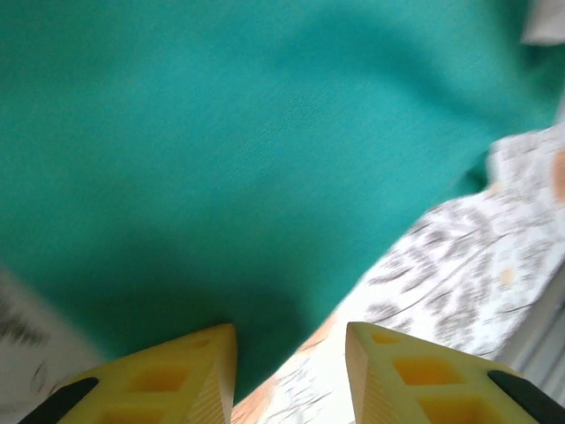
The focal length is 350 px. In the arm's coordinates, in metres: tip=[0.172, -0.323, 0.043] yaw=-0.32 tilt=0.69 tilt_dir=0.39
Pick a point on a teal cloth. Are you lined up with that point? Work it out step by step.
Teal cloth: pixel (213, 159)
Where the gripper would land, going straight down: (272, 326)
Offset right in the image ≈ -0.016 m
Offset up in the image ≈ 0.049 m
Image right, in the arm's axes = (cos(yaw), sin(yaw)) = (cos(-0.32), sin(-0.32)) = (0.949, -0.315)
Image up, in the arm's axes = (-sin(yaw), cos(yaw)) = (0.315, 0.949)
Move = offset right × image right + offset up × image up = -0.016 × (0.949, -0.315) + 0.049 × (0.315, 0.949) = (0.000, 0.052) m
New position = tip + move = (0.172, -0.323) + (0.000, 0.052) = (0.172, -0.271) m
Length of the move = √(0.000² + 0.052²) = 0.052 m
Lined up (within 0.02 m)? 0.052 ≥ 0.02, so no
